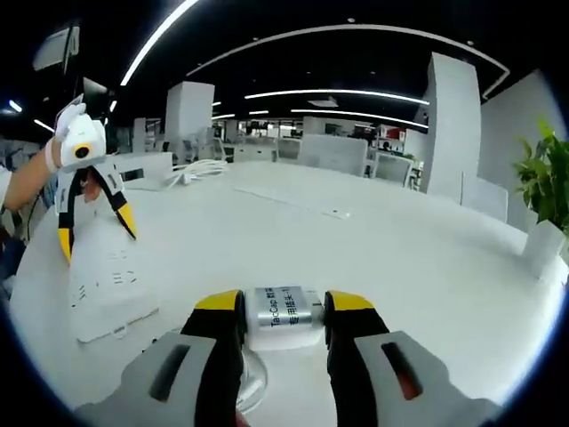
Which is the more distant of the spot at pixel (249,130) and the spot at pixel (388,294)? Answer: The spot at pixel (249,130)
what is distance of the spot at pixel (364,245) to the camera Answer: 9.7 inches
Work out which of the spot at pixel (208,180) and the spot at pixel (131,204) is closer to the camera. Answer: The spot at pixel (131,204)
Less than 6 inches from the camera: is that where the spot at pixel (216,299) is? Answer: Yes
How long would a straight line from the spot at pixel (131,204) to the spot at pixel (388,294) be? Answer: 19.6 inches
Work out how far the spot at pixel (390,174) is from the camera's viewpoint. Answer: 70.9 inches
